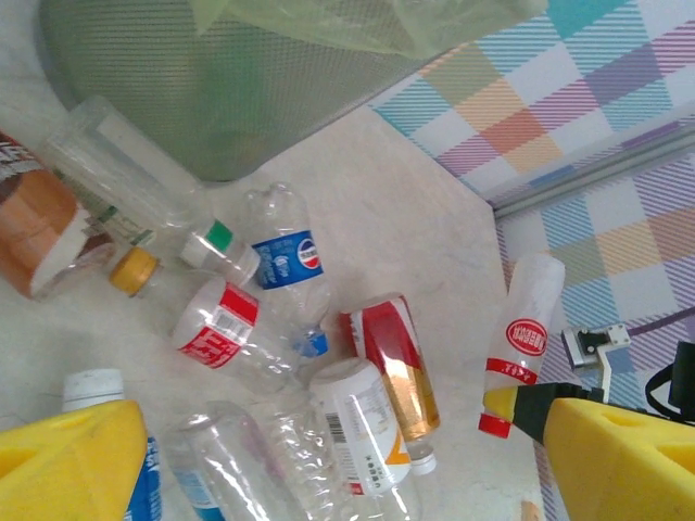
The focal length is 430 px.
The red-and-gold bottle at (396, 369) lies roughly 327 mm from the fingertips.
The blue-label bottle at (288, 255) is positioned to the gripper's left.
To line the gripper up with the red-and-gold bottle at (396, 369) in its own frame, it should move 53 mm to the right and 200 mm down.
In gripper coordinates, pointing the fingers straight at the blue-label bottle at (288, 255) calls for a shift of 45 mm to the left and 81 mm down.
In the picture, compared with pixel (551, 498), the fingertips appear higher.
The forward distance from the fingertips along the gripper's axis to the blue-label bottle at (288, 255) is 259 mm.
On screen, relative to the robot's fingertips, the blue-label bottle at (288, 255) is higher.
